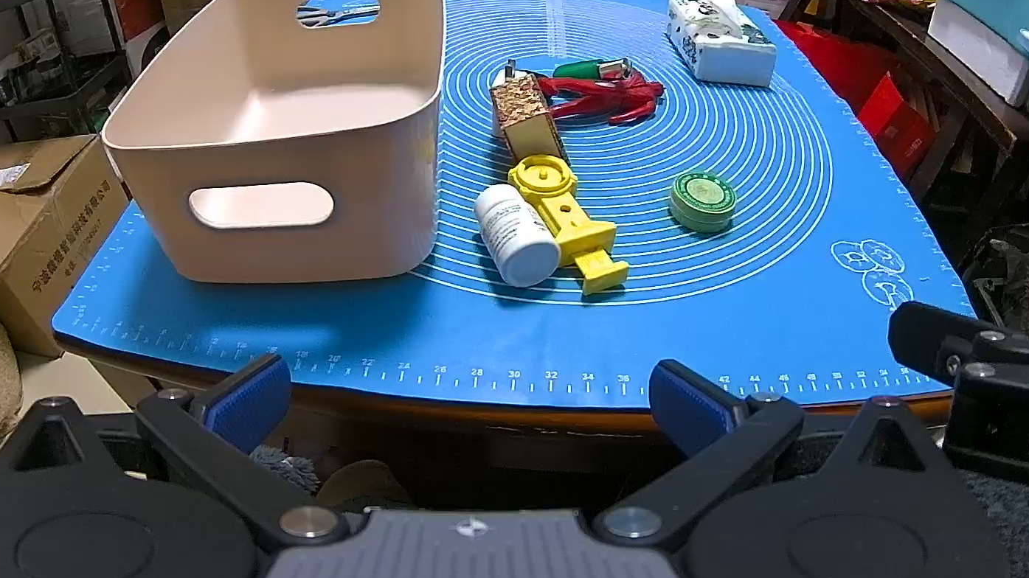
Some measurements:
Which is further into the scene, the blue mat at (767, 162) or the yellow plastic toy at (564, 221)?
The blue mat
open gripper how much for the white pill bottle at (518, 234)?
3.6 centimetres
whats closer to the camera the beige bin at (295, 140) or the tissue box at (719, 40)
The beige bin
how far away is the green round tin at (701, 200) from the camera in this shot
36.2 centimetres
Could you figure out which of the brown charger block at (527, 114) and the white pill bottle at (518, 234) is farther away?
The brown charger block
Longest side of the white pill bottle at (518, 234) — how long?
6.8 centimetres
